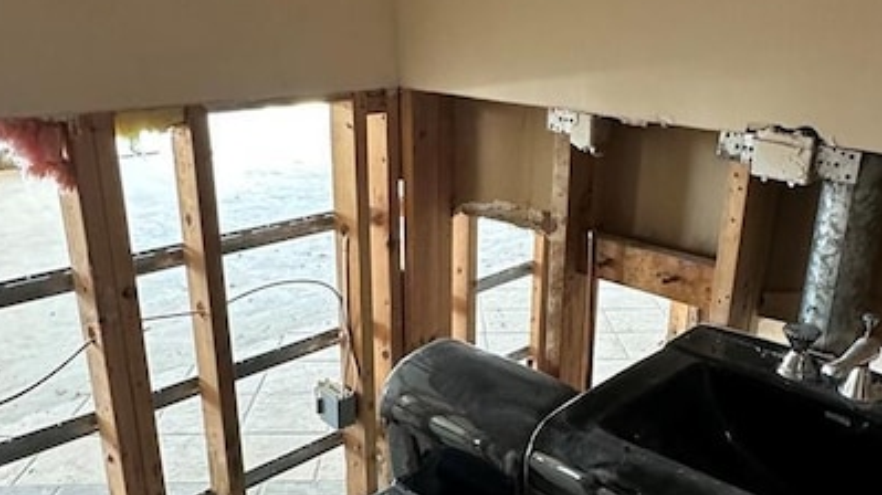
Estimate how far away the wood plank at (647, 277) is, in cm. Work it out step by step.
Endpoints: (594, 259), (713, 286)
Real size ≈ 28.9 cm
Apparent size = √((713 − 594)² + (286 − 259)²) = 122 px
Focal length ≈ 790 px
Depth = focal length × real size ÷ apparent size = 790 × 28.9 ÷ 122 = 187.1 cm
